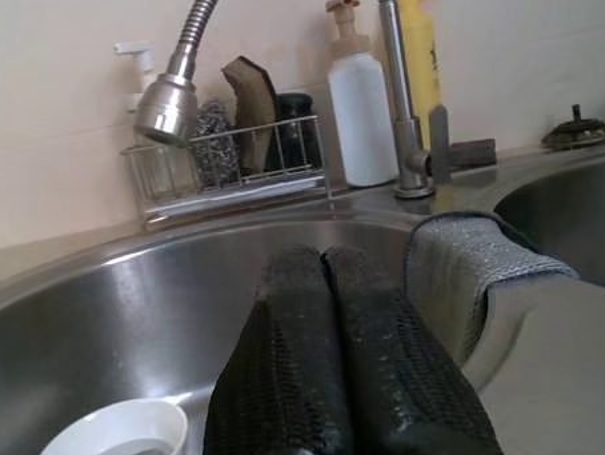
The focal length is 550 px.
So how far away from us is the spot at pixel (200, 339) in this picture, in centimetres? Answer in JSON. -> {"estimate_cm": 53.0}
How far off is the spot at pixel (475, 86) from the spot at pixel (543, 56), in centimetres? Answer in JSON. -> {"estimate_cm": 8.1}
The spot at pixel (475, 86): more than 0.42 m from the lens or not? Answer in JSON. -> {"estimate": true}
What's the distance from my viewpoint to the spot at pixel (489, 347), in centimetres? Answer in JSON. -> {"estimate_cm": 24.1}
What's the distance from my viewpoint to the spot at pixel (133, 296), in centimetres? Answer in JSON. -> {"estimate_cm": 50.9}
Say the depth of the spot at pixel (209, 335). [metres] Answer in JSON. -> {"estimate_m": 0.532}
